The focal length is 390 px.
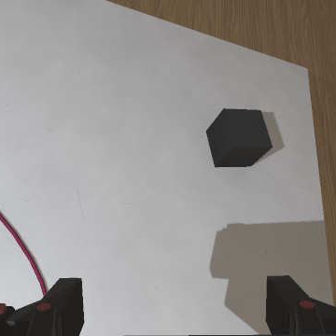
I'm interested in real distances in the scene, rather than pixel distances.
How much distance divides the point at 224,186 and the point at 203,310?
5.40 inches

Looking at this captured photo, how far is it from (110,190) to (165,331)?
0.141 metres

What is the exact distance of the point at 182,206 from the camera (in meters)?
0.408

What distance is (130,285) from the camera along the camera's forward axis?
0.354 metres

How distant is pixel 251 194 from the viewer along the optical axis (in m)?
0.444

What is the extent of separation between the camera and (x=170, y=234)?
38.9cm

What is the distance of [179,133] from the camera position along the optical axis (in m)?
0.449

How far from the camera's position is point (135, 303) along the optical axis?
0.349 m

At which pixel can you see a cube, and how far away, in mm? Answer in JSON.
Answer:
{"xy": [238, 138], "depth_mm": 410}

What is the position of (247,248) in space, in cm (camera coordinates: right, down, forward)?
(8.4, 8.5, 41.1)

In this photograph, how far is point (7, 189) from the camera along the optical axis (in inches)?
14.02

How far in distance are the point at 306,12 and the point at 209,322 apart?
2042mm

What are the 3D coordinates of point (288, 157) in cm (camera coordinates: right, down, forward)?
(15.1, -1.3, 48.8)

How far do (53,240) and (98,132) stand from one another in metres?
0.126

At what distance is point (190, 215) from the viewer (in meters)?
0.406
